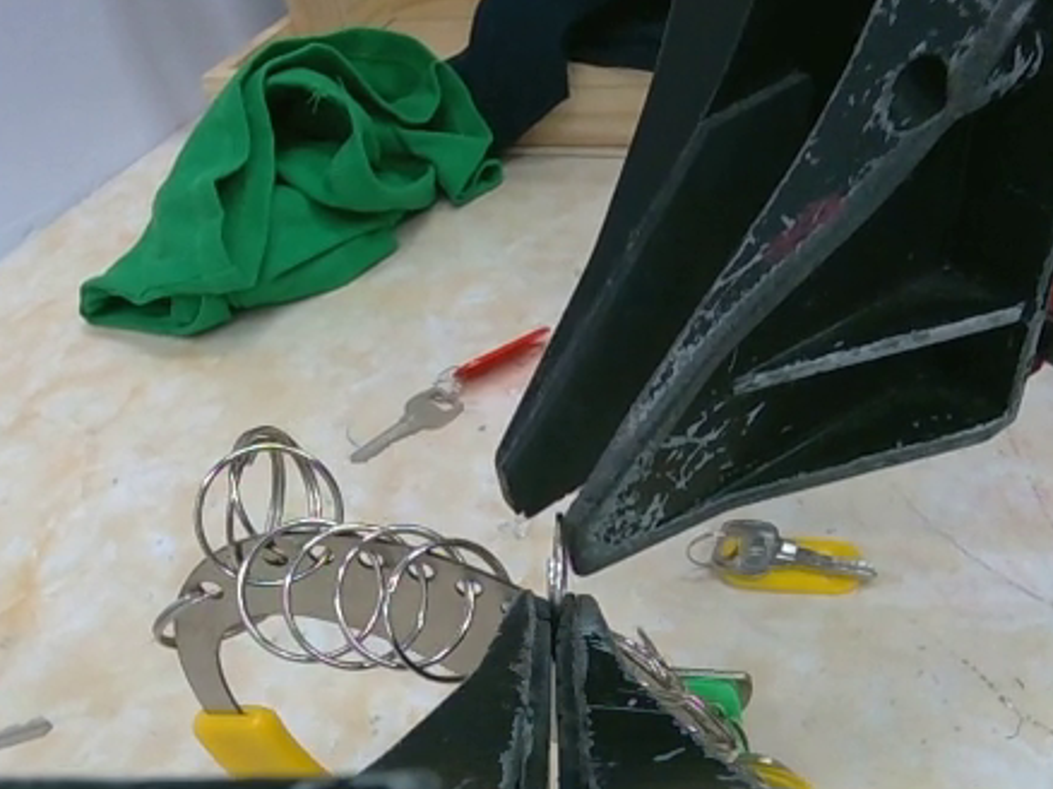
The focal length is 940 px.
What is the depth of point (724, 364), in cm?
13.3
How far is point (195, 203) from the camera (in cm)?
44.6
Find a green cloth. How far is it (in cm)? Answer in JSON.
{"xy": [340, 131], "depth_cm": 47.7}
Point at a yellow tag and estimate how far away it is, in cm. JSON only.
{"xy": [248, 744], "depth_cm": 18.1}
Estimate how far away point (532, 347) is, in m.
0.43
